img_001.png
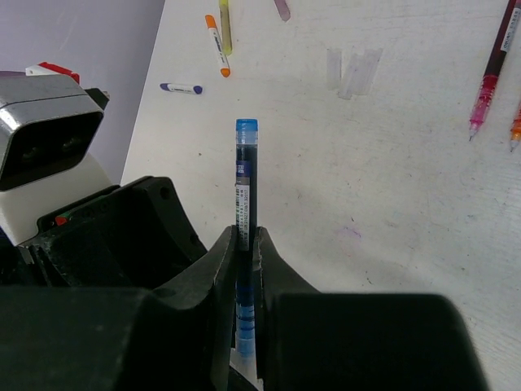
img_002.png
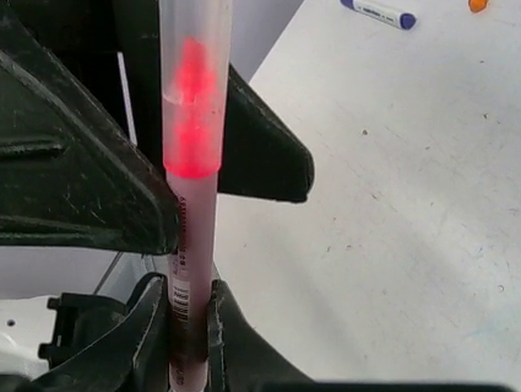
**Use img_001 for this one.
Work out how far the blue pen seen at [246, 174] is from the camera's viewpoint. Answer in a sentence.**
The distance between the lens and the blue pen seen at [246, 174] is 0.136 m.

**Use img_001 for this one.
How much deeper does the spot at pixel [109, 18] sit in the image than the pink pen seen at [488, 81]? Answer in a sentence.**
Measured from the camera, the spot at pixel [109, 18] sits behind the pink pen seen at [488, 81] by 0.381 m.

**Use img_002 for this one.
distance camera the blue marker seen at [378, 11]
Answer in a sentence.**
The depth of the blue marker seen at [378, 11] is 0.479 m.

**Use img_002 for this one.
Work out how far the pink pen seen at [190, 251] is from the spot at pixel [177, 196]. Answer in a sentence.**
The distance of the pink pen seen at [190, 251] from the spot at pixel [177, 196] is about 0.014 m.

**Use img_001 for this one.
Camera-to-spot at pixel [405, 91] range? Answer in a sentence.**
From the lens, the spot at pixel [405, 91] is about 0.277 m away.

